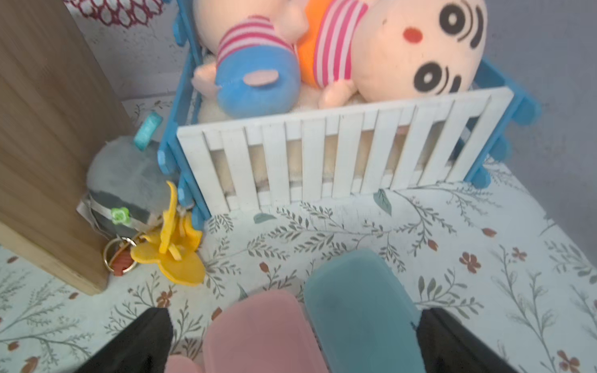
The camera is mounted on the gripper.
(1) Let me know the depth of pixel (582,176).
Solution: 271 millimetres, roughly.
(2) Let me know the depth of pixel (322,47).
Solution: 251 millimetres, roughly.
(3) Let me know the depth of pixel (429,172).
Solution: 273 millimetres, roughly.
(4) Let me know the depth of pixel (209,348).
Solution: 205 millimetres, roughly.
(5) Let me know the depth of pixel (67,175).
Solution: 208 millimetres, roughly.
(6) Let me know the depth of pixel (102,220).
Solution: 220 millimetres, roughly.
